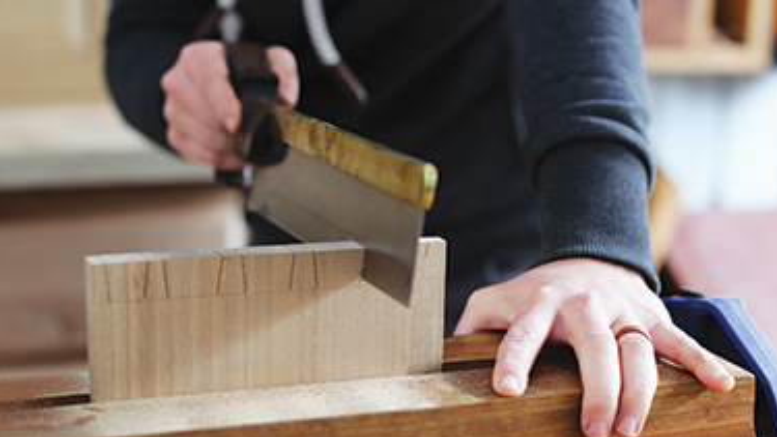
i need the depth for the saw blade at (347, 195)
Answer in a sentence.
=> Relative to the camera, the saw blade at (347, 195) sits at a depth of 106.3 cm.
What would a ruler say the light wood board at (255, 322) is, lengthwise? Answer in a sentence.
=> Based on the photo, the length of the light wood board at (255, 322) is estimated at 22.2 cm.
Report the depth value at the light wood board at (255, 322). Answer in a sentence.
=> Seen from the camera, the light wood board at (255, 322) lies at a depth of 103.8 cm.
